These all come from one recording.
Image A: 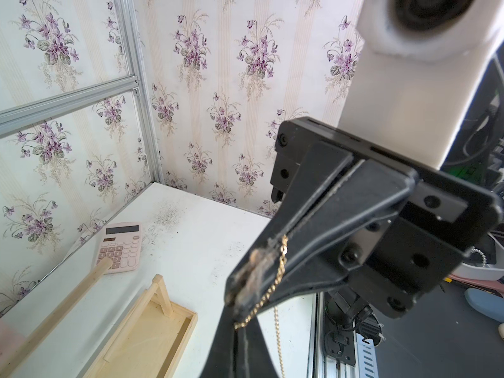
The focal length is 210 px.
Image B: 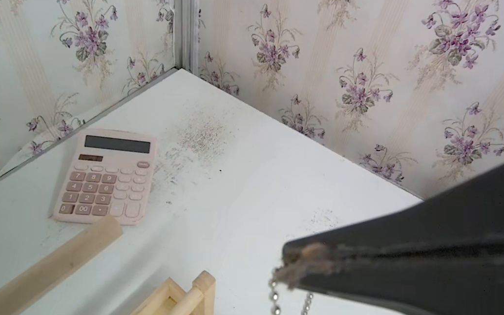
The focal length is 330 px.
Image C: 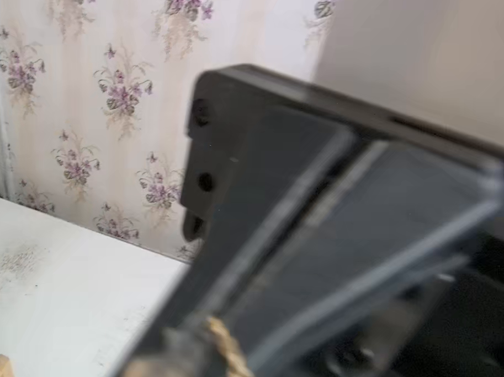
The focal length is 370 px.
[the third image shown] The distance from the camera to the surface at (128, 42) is 662 mm.
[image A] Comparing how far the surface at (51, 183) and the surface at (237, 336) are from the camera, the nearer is the surface at (237, 336).
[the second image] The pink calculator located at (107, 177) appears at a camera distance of 548 mm.
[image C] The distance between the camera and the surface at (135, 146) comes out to 757 mm.
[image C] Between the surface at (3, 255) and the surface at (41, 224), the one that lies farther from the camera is the surface at (41, 224).
